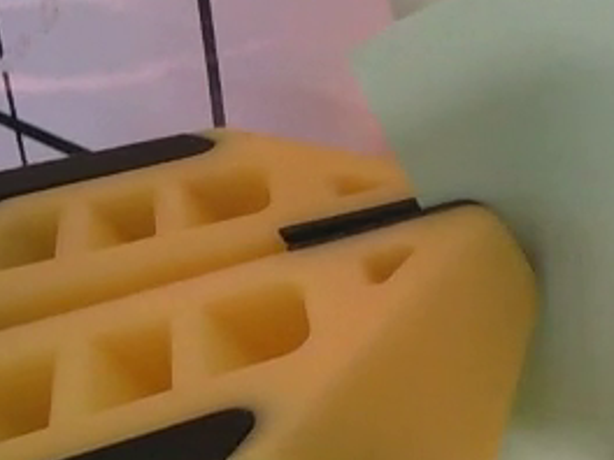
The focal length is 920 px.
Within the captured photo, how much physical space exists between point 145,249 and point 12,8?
137mm

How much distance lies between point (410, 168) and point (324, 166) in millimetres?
14

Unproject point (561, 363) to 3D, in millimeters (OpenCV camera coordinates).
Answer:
(29, 16, 103)

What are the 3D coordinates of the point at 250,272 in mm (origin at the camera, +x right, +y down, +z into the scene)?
(-5, 4, 95)

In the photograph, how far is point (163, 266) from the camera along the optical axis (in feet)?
0.330

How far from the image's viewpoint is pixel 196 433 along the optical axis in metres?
0.079

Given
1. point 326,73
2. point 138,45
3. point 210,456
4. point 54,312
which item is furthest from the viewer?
point 138,45

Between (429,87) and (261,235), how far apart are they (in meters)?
0.024

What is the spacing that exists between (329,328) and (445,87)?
1.10 inches

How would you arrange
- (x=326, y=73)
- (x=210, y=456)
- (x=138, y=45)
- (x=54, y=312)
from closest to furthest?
(x=210, y=456), (x=54, y=312), (x=326, y=73), (x=138, y=45)

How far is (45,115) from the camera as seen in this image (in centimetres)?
22.3

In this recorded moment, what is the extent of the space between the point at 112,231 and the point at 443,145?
1.61 inches

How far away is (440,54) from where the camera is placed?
0.093m

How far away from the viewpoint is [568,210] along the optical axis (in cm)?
9.5

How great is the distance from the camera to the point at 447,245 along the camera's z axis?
0.093m

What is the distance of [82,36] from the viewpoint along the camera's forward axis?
193 millimetres

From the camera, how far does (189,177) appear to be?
112 mm

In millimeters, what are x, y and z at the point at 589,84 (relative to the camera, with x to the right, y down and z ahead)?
(28, -15, 89)

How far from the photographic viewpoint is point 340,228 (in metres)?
0.099

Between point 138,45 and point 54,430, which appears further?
point 138,45

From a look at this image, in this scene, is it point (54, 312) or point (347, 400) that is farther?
point (54, 312)

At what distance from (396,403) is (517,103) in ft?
0.109

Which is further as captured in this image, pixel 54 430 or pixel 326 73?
pixel 326 73
